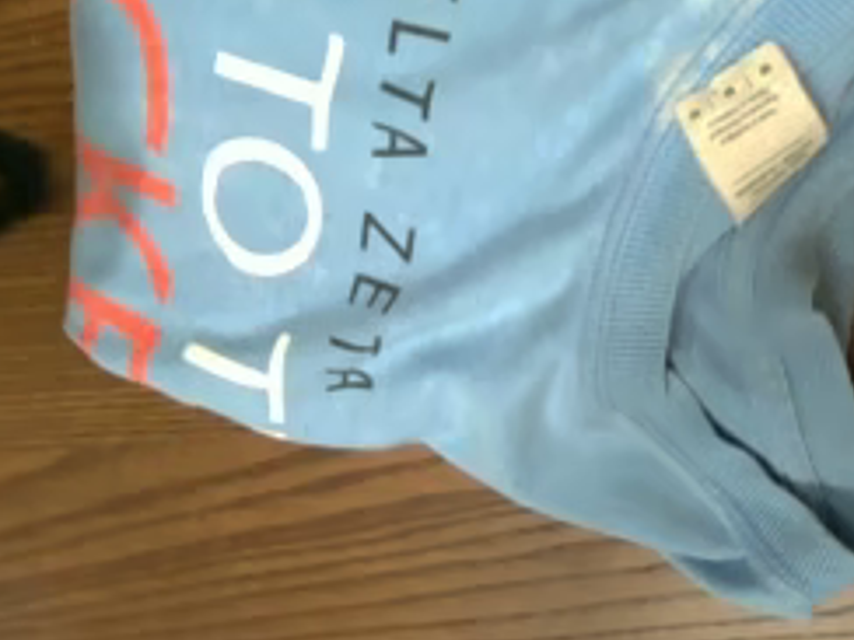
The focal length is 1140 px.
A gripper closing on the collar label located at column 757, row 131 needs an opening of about 2.9 cm.
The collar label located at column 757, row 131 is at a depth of 26.9 cm.
